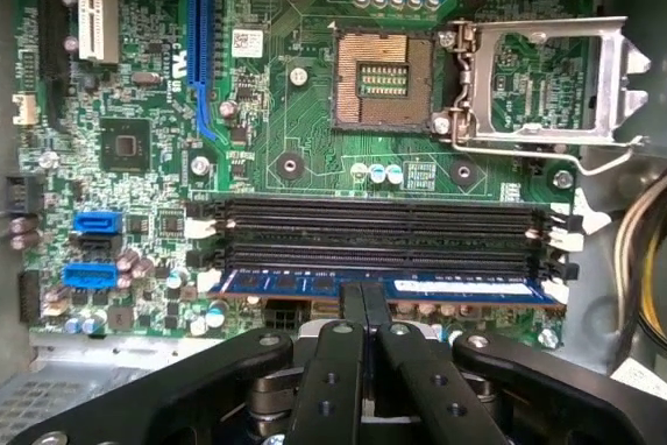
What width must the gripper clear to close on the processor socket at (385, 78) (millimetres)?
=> Approximately 40 mm
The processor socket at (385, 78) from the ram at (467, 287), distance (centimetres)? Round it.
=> Approximately 9 cm
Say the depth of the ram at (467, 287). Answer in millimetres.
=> Approximately 185 mm
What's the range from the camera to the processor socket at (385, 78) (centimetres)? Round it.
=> Approximately 19 cm
